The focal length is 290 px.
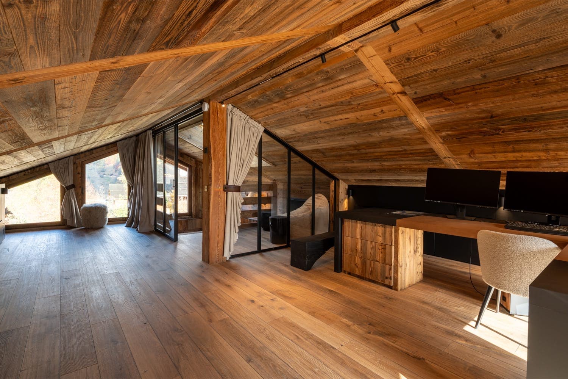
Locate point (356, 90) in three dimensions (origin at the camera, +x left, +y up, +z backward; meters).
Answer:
(-0.74, 1.01, -2.95)

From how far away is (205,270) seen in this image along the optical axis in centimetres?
362

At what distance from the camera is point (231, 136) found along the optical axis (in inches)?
159

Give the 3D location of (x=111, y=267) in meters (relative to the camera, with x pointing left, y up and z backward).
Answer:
(2.20, -1.00, -3.70)

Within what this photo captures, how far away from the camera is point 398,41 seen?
2270 mm

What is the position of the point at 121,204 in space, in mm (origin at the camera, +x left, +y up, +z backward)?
(4105, -378, -7320)

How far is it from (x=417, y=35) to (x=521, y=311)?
95.8 inches

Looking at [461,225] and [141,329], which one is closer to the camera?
[141,329]

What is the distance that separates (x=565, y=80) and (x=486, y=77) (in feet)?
1.57

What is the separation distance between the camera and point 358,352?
6.35 ft

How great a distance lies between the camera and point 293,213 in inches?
201

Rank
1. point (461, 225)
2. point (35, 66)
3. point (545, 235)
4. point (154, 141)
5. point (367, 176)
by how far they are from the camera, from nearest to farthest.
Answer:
point (35, 66) < point (545, 235) < point (461, 225) < point (367, 176) < point (154, 141)

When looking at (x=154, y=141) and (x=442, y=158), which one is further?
(x=154, y=141)

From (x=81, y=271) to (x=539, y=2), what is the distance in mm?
4851

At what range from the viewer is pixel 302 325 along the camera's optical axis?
2.29m

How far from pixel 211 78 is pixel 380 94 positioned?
1.64 m

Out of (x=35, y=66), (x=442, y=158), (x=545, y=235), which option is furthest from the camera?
(x=442, y=158)

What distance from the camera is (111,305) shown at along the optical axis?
8.56 ft

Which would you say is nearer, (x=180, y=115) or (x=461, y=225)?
(x=461, y=225)

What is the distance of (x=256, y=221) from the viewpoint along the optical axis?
5160 millimetres

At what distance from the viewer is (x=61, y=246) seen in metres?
4.76

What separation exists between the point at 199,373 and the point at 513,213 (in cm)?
378

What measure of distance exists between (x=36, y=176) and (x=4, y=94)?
6.39 m
